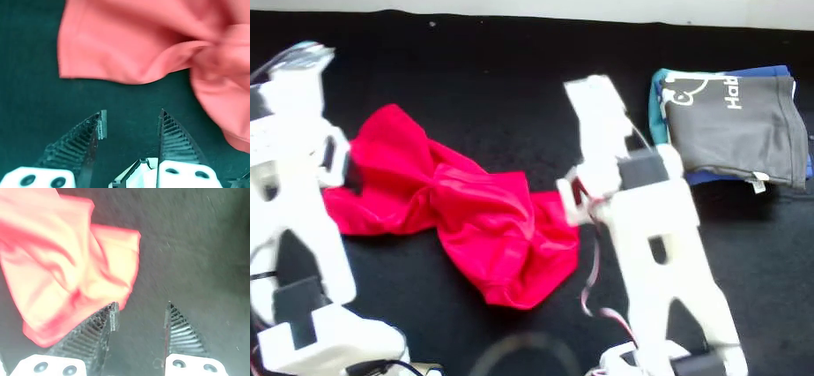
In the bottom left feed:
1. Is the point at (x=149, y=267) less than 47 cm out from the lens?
Yes
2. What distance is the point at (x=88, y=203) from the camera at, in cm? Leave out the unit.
21.9
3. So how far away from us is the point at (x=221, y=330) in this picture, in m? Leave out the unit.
0.234
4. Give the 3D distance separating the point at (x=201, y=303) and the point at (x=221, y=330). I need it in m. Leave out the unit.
0.044
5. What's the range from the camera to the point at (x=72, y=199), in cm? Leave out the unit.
21.9
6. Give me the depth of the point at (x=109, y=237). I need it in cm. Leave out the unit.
22.3
